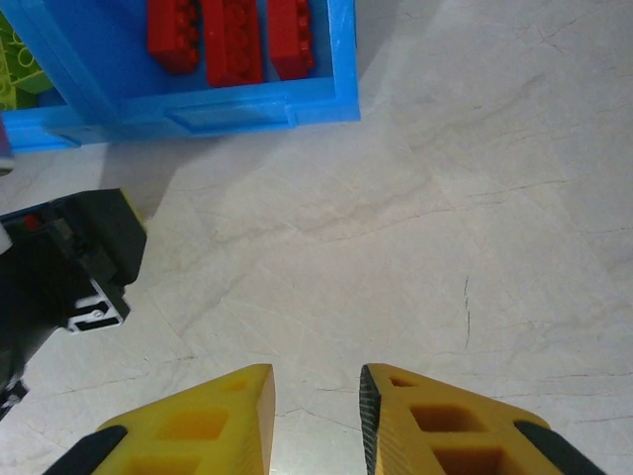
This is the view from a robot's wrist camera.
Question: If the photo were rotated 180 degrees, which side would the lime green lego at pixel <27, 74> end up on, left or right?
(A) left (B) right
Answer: (B) right

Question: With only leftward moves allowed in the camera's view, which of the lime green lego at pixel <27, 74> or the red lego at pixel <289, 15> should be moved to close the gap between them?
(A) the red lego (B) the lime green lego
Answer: (A) the red lego

